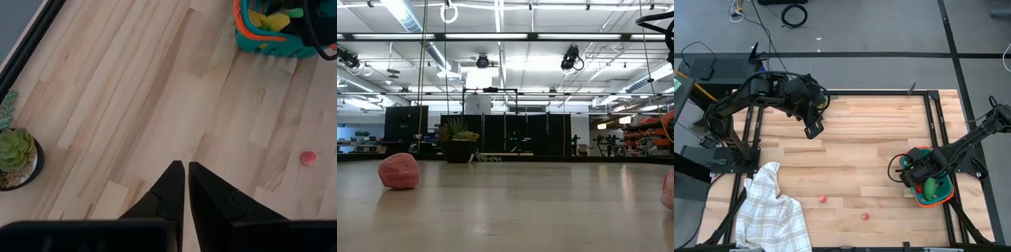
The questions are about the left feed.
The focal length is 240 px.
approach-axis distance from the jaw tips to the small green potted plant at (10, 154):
0.23 m
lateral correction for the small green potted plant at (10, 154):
left
